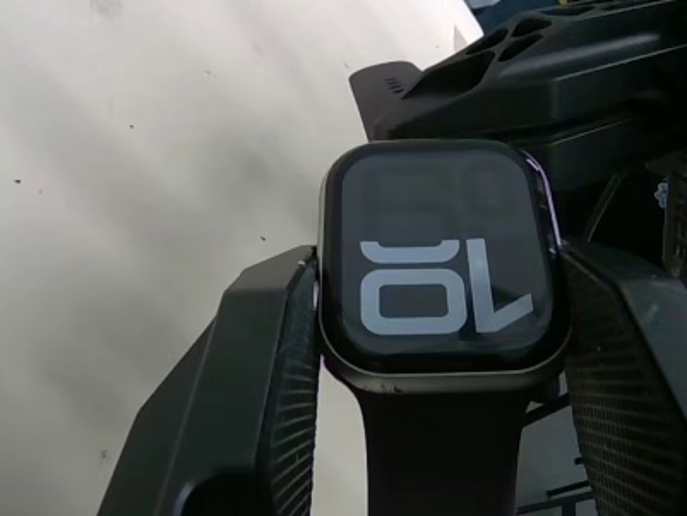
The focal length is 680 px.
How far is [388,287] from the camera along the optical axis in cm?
9.0

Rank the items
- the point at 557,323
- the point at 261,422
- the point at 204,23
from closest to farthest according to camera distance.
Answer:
the point at 261,422 < the point at 557,323 < the point at 204,23

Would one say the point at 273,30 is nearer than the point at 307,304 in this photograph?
No

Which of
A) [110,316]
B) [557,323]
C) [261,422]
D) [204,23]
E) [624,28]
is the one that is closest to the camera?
[261,422]

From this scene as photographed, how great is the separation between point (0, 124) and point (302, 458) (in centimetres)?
11.3

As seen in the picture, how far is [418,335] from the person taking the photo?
85 millimetres

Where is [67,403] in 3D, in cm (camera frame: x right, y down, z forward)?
(-5.5, 2.9, 13.9)

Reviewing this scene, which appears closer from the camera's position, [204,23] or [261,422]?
[261,422]

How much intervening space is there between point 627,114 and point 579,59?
0.019m

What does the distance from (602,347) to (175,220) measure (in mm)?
131

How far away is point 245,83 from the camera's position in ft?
0.780

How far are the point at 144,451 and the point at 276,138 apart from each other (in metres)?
0.185

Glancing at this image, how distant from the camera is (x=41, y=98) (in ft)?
0.535

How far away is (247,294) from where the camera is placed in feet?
0.271

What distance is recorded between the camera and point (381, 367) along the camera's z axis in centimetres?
8.5

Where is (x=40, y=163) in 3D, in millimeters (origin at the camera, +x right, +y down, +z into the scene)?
(-69, -21, 156)

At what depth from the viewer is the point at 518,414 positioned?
0.289ft

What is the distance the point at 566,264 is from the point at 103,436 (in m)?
0.101

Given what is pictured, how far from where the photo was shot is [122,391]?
150 mm

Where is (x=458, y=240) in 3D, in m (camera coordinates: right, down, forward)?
(0.016, -0.002, 0.093)

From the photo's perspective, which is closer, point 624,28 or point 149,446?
point 149,446

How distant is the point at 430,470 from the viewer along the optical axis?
0.297 feet

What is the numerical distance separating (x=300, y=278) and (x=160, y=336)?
0.283 ft
